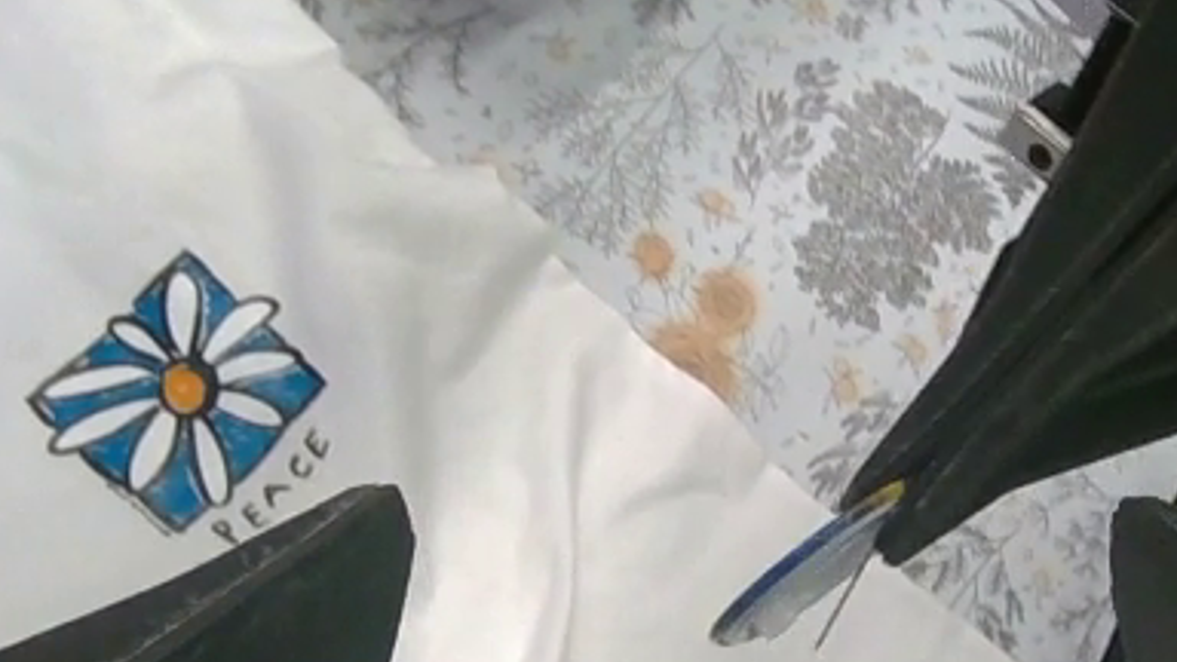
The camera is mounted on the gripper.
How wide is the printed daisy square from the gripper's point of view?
approximately 8.3 centimeters
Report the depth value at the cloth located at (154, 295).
approximately 42.1 centimeters
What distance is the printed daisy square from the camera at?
approximately 41.8 centimeters
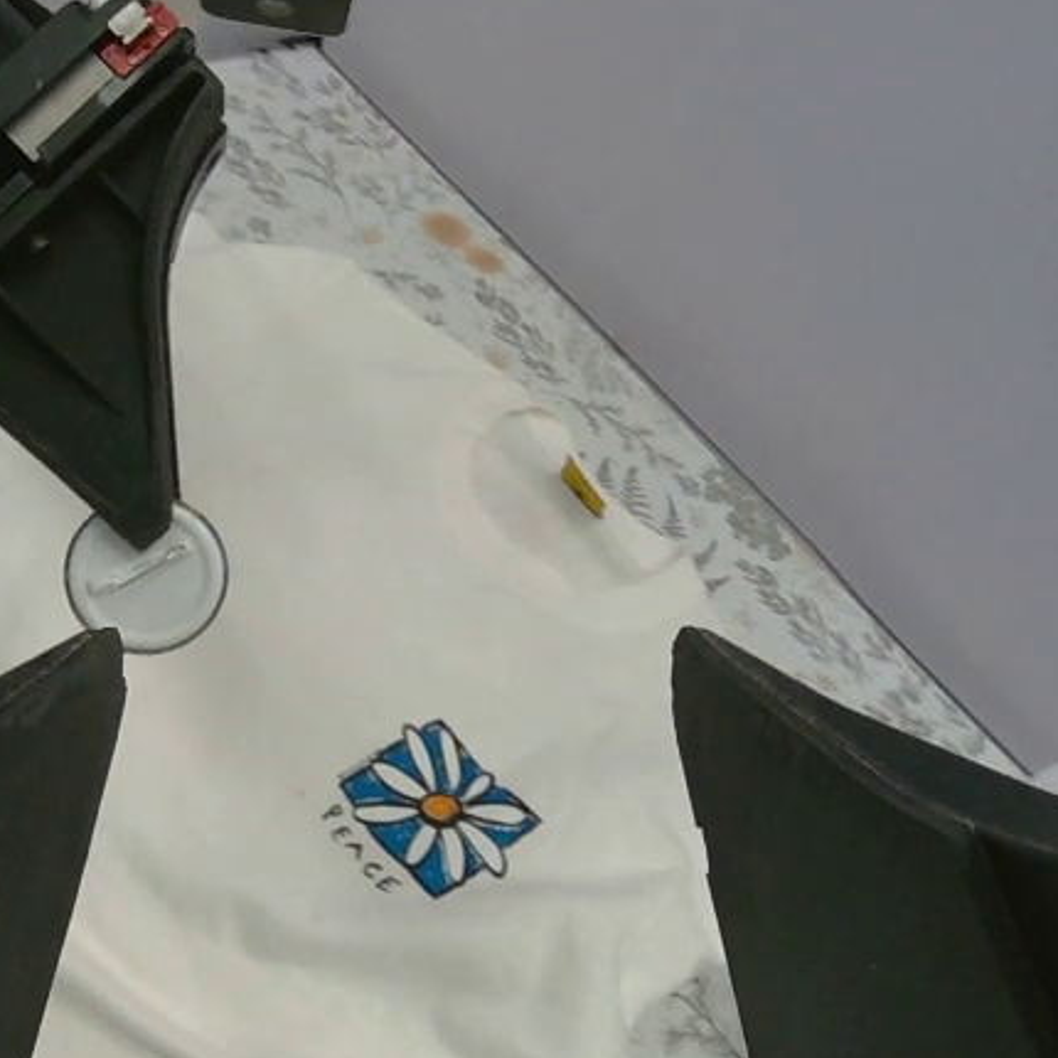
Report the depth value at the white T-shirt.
approximately 44.6 centimeters
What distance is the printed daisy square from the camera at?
approximately 47.0 centimeters
